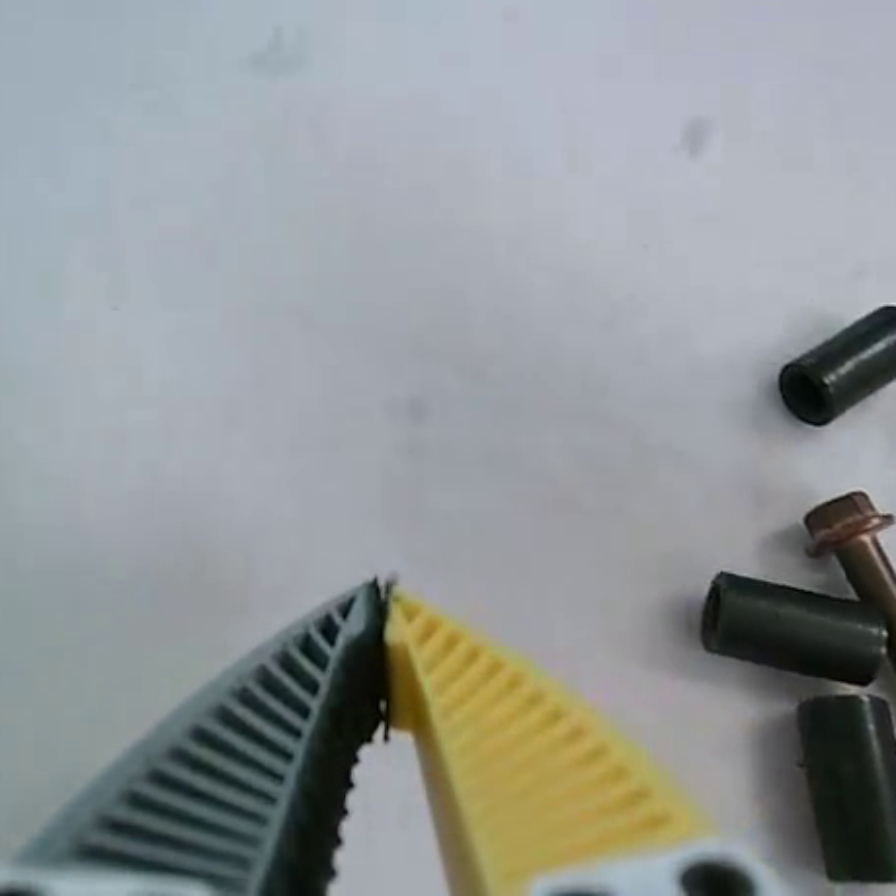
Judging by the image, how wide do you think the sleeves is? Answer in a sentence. My estimate is 1.8 cm.
